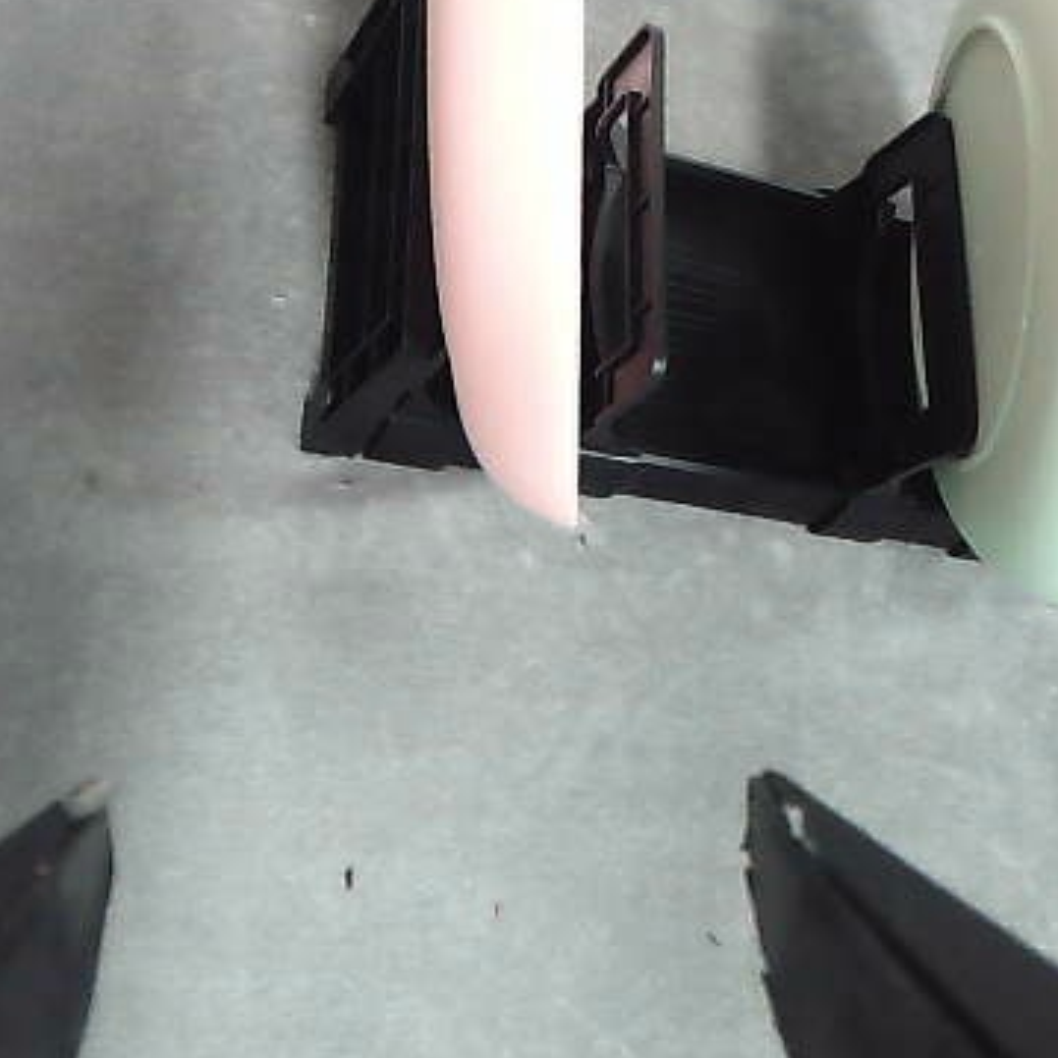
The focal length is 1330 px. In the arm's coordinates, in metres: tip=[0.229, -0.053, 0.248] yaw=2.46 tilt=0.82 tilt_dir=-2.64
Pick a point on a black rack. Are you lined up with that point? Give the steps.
Black rack: at (779, 334)
Spot straight below the gripper: (81, 960)
Error right in the picture ≈ 0.203 m
Error up in the picture ≈ 0.198 m
Picture right, in the arm's axes = (cos(yaw), sin(yaw)) = (cos(2.46), sin(2.46)) = (-0.777, 0.630)
Picture up, in the arm's axes = (-sin(yaw), cos(yaw)) = (-0.630, -0.777)
Move = error right × picture right + error up × picture up = 0.203 × (-0.777, 0.630) + 0.198 × (-0.630, -0.777) = (-0.282, -0.026) m
Target = tip + move = (0.229, -0.053) + (-0.282, -0.026) = (-0.053, -0.079) m
Distance to move = √((-0.282)² + (-0.026)²) = 0.283 m
Lined up (within 0.02 m)? 0.283 ≥ 0.02, so no
